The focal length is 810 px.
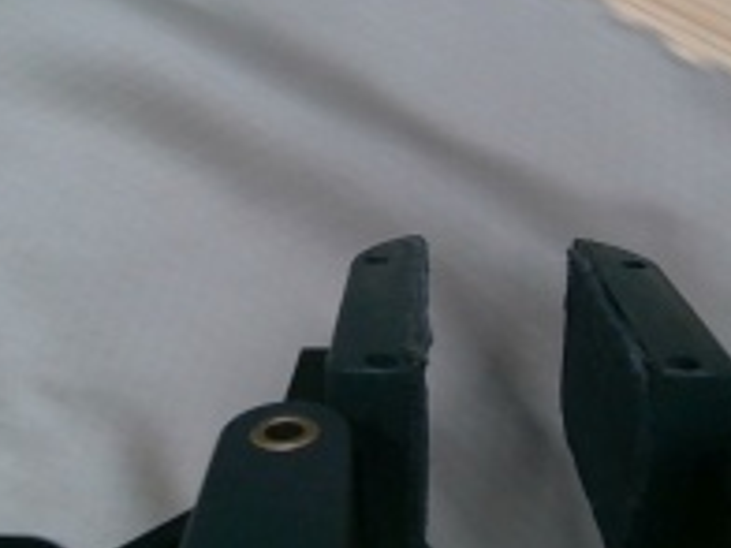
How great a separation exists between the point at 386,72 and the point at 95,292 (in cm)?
6.3

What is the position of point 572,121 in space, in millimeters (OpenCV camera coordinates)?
(36, -27, 140)

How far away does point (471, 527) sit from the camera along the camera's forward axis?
11.0 centimetres

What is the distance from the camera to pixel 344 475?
0.065 m

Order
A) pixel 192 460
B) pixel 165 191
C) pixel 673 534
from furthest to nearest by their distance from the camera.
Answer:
pixel 165 191 → pixel 192 460 → pixel 673 534

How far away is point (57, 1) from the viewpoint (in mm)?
163

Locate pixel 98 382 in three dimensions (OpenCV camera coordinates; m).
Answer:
(-0.039, 0.016, 0.124)

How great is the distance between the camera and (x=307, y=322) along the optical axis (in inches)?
4.92

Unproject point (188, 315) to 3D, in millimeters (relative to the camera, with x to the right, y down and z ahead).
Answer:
(-27, 6, 127)

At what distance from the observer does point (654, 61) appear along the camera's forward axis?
0.145 metres

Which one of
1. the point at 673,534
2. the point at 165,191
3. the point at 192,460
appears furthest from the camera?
the point at 165,191

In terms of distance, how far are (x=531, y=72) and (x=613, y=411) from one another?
0.278ft

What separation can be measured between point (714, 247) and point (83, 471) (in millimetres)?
102

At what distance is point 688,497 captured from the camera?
72mm

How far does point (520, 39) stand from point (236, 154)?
56mm

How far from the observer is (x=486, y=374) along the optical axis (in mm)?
120

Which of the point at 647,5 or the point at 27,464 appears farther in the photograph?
the point at 647,5

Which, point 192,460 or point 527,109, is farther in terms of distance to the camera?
point 527,109

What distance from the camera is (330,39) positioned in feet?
0.502

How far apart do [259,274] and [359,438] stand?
60 millimetres

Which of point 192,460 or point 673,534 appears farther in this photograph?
point 192,460

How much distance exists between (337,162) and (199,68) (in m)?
0.034

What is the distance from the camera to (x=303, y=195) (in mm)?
137
